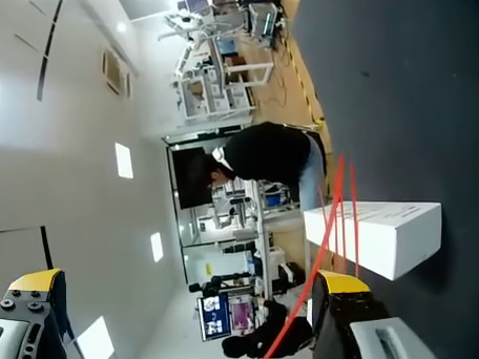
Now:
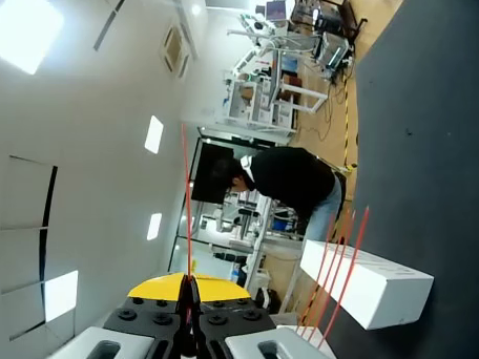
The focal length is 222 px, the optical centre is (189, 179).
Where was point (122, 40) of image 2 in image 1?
[61, 82]
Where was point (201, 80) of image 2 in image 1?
[149, 92]
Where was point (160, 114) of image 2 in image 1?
[122, 139]
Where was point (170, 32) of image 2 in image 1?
[104, 56]
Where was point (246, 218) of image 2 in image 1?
[240, 206]
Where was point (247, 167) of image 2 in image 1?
[221, 158]
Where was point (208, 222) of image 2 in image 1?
[205, 222]
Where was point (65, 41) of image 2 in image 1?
[8, 102]
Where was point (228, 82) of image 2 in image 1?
[175, 85]
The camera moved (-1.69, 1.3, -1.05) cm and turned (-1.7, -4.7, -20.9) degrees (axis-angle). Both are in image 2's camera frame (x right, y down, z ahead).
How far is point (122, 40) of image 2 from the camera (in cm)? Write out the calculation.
In image 1: (61, 82)
Lens distortion: too large to triangulate
Depth ≈ 223.7 cm
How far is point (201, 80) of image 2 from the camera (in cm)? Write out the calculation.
In image 1: (149, 92)
Lens distortion: too large to triangulate
Depth ≈ 492.0 cm
